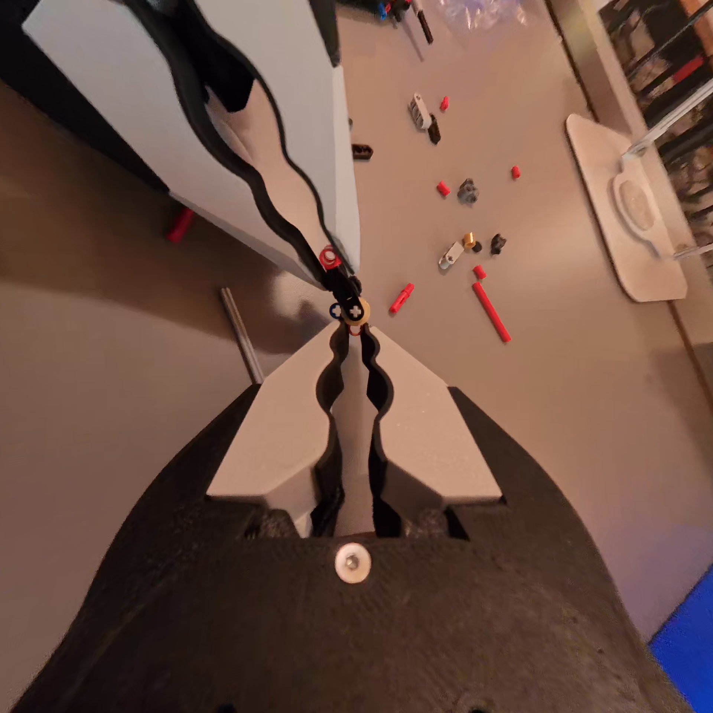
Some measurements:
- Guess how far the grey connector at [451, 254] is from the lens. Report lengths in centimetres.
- 19.9 cm
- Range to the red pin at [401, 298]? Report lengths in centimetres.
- 17.6 cm
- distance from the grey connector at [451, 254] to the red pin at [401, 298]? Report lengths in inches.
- 2.1 in
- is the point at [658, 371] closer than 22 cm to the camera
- no
